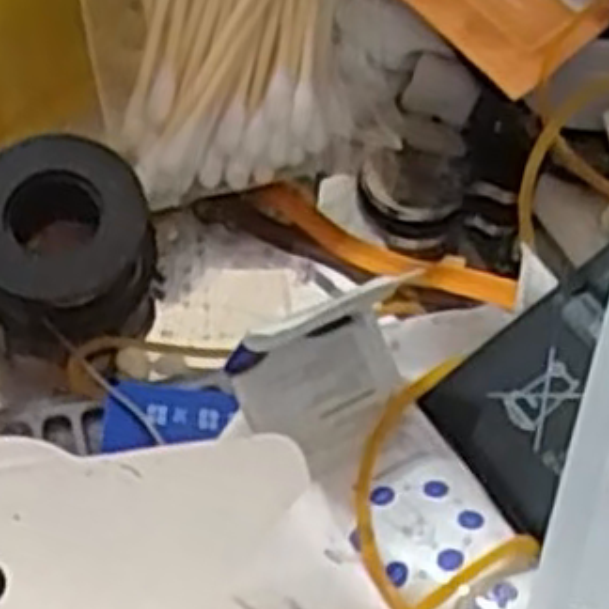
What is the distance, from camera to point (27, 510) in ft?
0.607

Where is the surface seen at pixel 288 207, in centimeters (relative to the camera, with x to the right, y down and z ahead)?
(-0.3, -1.9, 24.3)

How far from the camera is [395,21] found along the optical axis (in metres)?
0.253

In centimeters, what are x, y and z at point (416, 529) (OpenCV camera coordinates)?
(1.7, 3.3, 18.8)

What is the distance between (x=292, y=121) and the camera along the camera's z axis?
9.12 inches

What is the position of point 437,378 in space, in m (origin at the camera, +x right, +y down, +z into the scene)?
(0.022, 0.012, 0.213)

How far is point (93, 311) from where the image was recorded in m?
0.221

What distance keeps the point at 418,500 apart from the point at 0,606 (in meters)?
0.064

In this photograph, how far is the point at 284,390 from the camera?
202mm

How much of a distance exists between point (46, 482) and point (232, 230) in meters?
0.078

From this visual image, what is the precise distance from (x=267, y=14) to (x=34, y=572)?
0.109 meters

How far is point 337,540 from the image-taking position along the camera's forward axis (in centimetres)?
18.4

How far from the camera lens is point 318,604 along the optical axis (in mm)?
183

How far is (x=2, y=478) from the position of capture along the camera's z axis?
0.607 ft

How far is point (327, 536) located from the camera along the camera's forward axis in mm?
184
